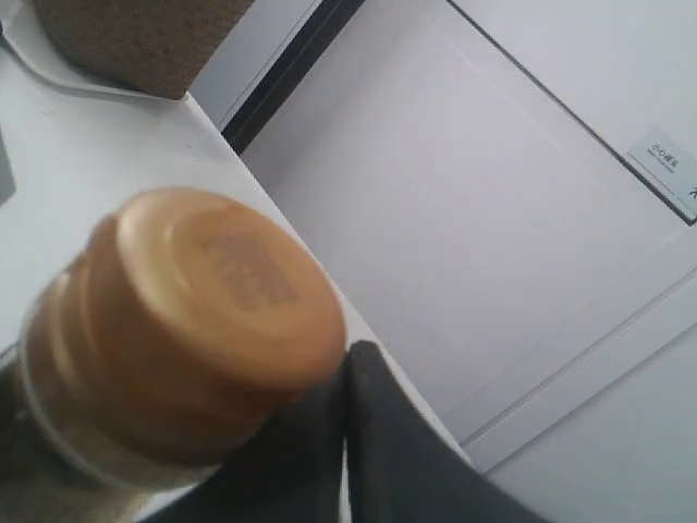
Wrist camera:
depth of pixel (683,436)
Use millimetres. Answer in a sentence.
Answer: The picture puts pixel (683,436) at a depth of 897 millimetres.
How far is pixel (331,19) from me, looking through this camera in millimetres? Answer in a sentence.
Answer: The depth at pixel (331,19) is 1183 millimetres.
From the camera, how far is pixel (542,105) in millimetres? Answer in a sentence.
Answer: In this image, the depth of pixel (542,105) is roughly 1015 millimetres.
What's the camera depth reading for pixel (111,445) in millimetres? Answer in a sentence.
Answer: The estimated depth of pixel (111,445) from the camera is 84 millimetres.
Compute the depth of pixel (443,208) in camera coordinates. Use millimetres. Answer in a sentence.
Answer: The camera sees pixel (443,208) at a depth of 1102 millimetres.
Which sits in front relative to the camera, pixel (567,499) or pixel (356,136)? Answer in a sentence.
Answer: Checking pixel (567,499) against pixel (356,136), the one with less depth is pixel (567,499).
